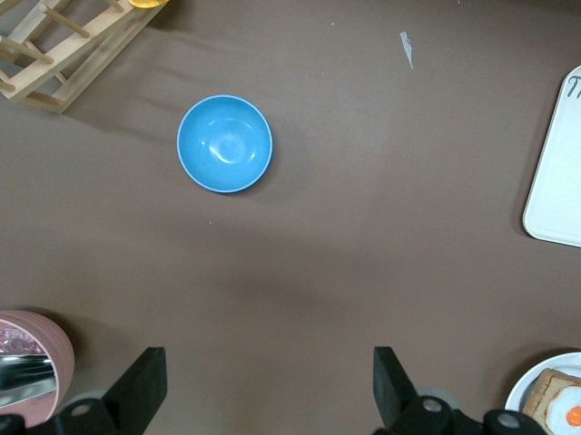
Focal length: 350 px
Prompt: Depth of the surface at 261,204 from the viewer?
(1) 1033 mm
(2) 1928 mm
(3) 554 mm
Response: (3) 554 mm

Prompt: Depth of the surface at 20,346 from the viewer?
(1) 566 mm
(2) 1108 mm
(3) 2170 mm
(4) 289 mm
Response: (1) 566 mm

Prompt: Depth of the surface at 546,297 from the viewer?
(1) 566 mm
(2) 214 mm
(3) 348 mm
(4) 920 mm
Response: (1) 566 mm

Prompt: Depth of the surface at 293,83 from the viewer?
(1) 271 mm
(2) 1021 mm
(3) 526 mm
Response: (3) 526 mm

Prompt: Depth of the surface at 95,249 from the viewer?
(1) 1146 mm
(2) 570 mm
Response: (2) 570 mm

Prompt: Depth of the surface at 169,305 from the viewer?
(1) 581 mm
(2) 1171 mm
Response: (1) 581 mm

